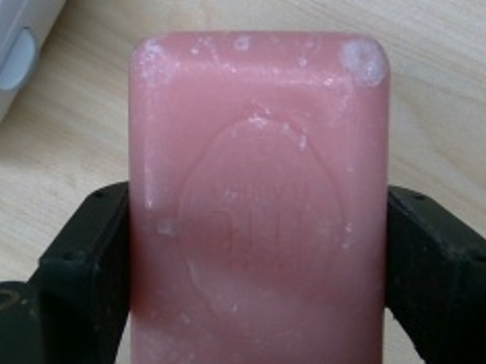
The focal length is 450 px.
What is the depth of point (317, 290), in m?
0.08
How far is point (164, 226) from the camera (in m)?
0.09
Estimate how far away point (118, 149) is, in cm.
18.2
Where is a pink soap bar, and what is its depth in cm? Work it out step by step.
Location: (257, 106)
Edges: (131, 219), (385, 219)
Size in the image = 385 - 131 = 254 px
Real size ≈ 4.8 cm
Depth = focal length × real size / size in the image = 450 × 4.8 / 254 = 8.5 cm
